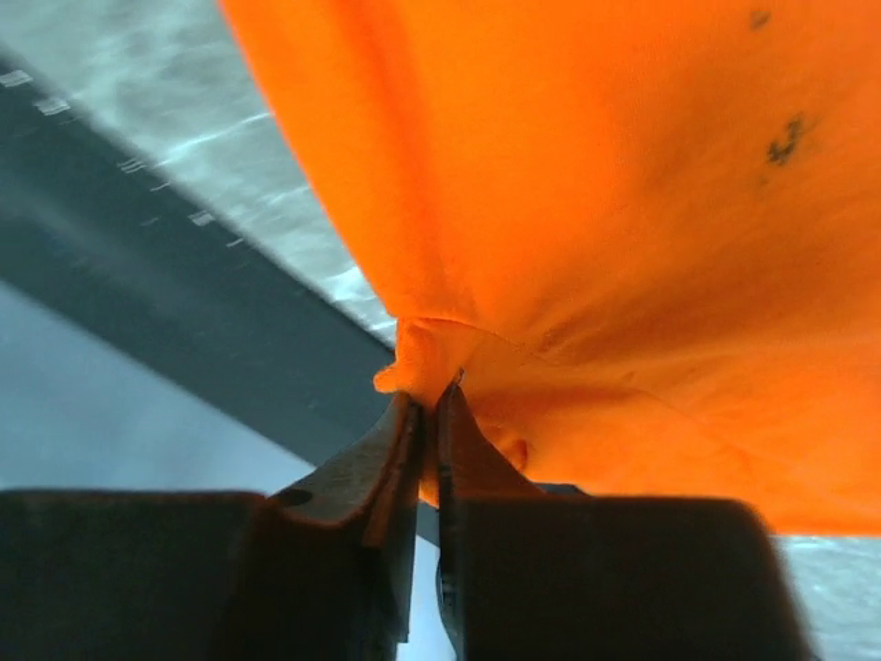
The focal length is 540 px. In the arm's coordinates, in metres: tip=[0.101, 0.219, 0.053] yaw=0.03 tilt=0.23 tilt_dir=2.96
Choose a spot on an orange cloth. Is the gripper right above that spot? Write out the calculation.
Orange cloth: pixel (607, 207)
Going straight down, the gripper lands at: (447, 348)
Gap right in the image: about 0.037 m
Gap up in the image: about 0.042 m
Image right, in the arm's axes = (cos(yaw), sin(yaw)) = (cos(0.03), sin(0.03)) = (1.000, 0.030)
Image up, in the arm's axes = (-sin(yaw), cos(yaw)) = (-0.030, 1.000)
Move = gap right * image right + gap up * image up = 0.037 * (1.000, 0.030) + 0.042 * (-0.030, 1.000) = (0.036, 0.043) m
New position = tip + move = (0.101, 0.219) + (0.036, 0.043) = (0.137, 0.262) m
Length of the move = sqrt(0.036^2 + 0.043^2) = 0.056 m
Lined up (within 0.02 m)? 0.056 >= 0.02, so no
